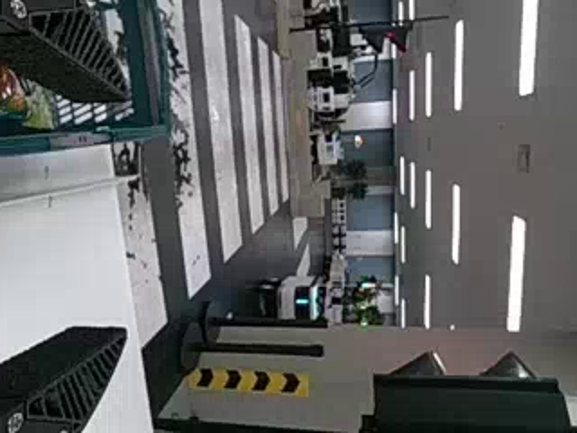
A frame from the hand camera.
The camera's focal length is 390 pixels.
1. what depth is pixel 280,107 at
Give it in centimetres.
598.2 centimetres.
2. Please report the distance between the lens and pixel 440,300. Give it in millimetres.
Approximately 7321 millimetres.
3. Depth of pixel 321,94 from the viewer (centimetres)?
The depth is 873.6 centimetres.
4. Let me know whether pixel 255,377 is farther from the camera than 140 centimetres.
yes
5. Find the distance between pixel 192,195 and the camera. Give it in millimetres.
It's roughly 2692 millimetres from the lens.
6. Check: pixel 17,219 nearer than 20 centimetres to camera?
no
